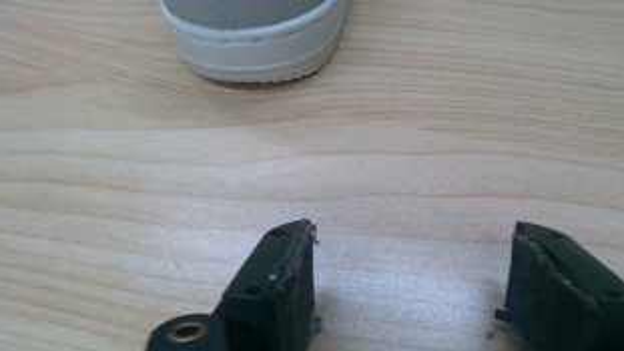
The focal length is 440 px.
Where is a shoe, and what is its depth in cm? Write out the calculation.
Pixel: (247, 41)
Edges: (175, 41), (336, 41)
Size in pixels = 336 - 175 = 161 px
Real size ≈ 5.0 cm
Depth = focal length * real size / size in pixels = 440 * 5.0 / 161 = 13.7 cm
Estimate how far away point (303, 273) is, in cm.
8.7
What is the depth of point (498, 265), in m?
0.115
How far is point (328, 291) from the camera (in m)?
0.112
